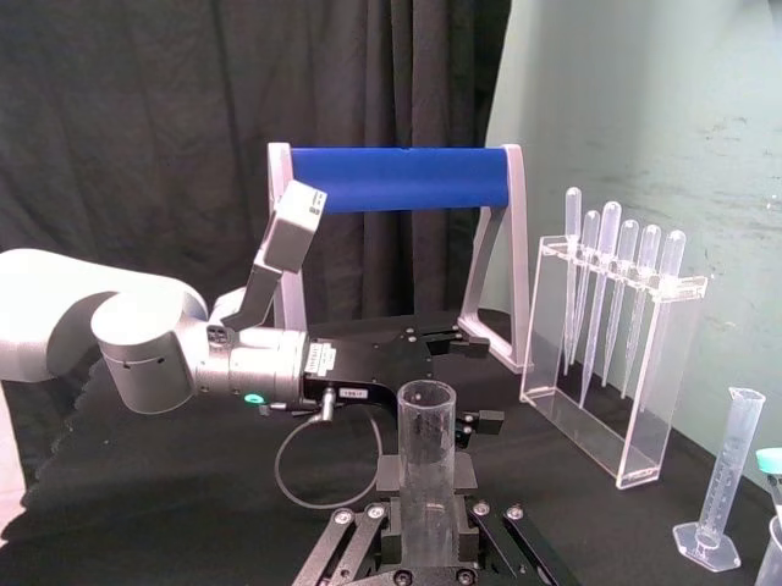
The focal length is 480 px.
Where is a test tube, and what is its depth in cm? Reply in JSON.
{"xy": [433, 521], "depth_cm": 14.3}
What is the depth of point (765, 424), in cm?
69.5
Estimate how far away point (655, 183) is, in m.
0.85
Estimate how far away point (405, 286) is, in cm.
112.5
